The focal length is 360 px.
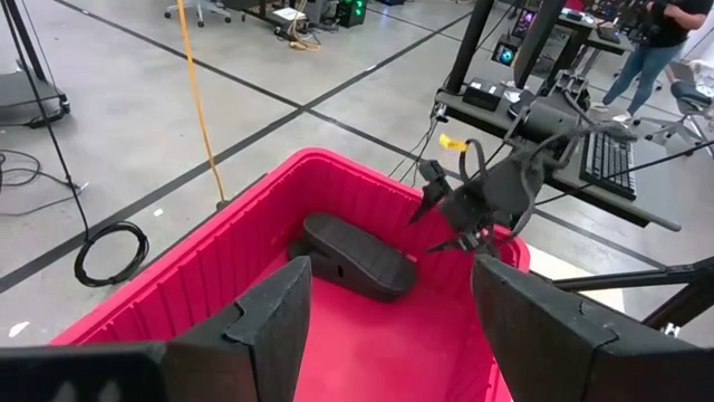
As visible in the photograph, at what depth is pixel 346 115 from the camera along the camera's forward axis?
3.052 metres

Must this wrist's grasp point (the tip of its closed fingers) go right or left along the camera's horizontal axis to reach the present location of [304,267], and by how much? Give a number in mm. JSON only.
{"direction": "left", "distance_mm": 25}

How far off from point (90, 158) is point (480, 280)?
2.625 m

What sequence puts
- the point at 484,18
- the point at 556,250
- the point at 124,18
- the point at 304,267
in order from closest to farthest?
the point at 304,267 < the point at 484,18 < the point at 556,250 < the point at 124,18

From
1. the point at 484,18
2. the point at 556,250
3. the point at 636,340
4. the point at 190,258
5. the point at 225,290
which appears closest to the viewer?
the point at 636,340

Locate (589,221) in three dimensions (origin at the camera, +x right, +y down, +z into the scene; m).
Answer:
(1.626, 0.119, 2.538)

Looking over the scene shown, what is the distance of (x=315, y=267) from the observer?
0.698m

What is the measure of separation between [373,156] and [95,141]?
1.809m

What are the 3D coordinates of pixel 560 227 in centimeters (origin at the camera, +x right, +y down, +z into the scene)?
(135.8, 15.2, 243.0)

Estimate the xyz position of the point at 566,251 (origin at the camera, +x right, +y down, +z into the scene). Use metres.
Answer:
(1.296, 0.295, 2.256)

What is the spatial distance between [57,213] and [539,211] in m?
2.862

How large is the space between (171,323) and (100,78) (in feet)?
10.246

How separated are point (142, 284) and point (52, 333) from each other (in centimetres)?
139.8

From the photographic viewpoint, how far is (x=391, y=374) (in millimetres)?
599

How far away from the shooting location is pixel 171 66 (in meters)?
3.150

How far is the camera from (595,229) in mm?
2481

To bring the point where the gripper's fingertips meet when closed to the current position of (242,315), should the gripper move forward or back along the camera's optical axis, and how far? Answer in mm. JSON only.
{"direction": "back", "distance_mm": 42}

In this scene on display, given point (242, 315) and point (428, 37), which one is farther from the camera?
point (428, 37)

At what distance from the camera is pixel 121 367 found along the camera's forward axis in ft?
0.115

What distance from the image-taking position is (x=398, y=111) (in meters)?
3.299

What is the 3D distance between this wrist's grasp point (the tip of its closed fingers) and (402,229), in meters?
0.575

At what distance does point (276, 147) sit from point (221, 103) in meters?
0.723

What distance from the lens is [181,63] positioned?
3239mm

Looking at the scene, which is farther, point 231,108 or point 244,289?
point 231,108

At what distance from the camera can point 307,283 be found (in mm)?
93

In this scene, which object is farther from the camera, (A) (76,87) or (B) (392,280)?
(A) (76,87)

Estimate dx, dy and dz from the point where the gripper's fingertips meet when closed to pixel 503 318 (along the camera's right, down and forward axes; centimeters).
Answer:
(2.5, 0.8, -2.3)
